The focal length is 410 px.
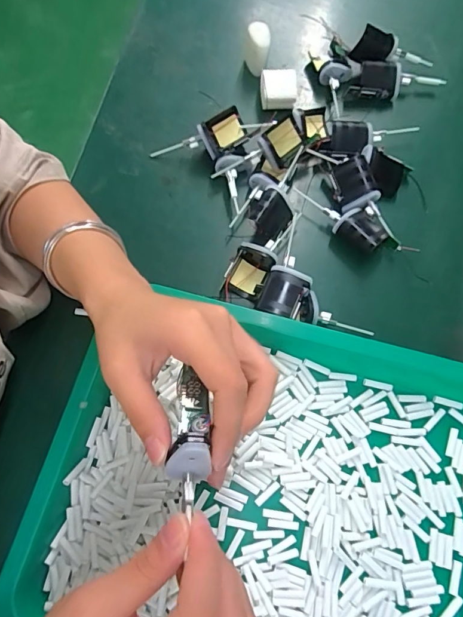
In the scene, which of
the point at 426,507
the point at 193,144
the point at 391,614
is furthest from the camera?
the point at 193,144

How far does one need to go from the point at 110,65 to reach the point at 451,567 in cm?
162.1

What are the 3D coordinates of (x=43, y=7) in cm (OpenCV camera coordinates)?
(-66.2, -103.8, 154.4)

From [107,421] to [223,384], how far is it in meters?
0.17

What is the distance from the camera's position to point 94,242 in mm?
285

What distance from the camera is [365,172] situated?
38.8cm

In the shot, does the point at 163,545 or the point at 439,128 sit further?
the point at 439,128

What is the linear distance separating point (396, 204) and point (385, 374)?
0.18m

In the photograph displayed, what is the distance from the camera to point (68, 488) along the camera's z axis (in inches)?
11.31

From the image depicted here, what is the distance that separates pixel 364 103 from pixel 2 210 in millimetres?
369

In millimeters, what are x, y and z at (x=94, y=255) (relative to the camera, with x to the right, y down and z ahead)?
(-90, -32, 272)

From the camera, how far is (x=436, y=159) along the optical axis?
430 mm

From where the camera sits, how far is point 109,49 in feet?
4.78

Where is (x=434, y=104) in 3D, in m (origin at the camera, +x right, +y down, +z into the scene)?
(0.216, -0.212, 0.466)

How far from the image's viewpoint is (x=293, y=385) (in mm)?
328

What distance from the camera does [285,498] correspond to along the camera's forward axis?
0.969ft

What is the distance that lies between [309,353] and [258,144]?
0.650ft

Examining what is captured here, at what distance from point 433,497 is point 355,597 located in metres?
0.09

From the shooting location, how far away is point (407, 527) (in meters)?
0.29

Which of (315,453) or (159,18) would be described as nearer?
(315,453)

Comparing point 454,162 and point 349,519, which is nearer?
point 349,519

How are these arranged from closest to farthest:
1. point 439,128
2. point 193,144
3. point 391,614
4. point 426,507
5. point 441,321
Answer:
point 391,614
point 426,507
point 441,321
point 193,144
point 439,128

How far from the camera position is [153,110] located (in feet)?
1.45
